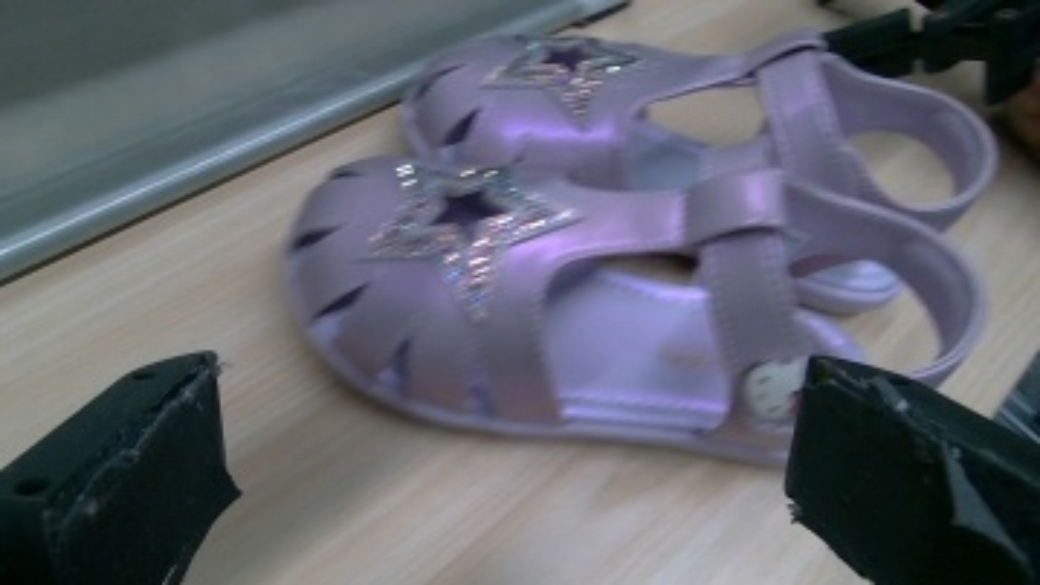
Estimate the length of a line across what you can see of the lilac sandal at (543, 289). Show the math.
True span ~ 17.3 cm
Opposite edges: (287, 261), (975, 338)
Span in the image = sqrt((975 - 287)**2 + (338 - 261)**2) = 692 px
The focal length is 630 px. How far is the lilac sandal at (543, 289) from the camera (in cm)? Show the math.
Depth = focal length * true span / span in the image = 630 * 17.3 / 692 = 15.8 cm
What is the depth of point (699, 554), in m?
0.170
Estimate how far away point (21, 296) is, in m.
0.176
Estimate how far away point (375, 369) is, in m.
0.159
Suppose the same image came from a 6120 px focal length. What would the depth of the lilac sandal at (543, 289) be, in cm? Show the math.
Depth = focal length * true span / span in the image = 6120 * 17.3 / 692 = 153.0 cm
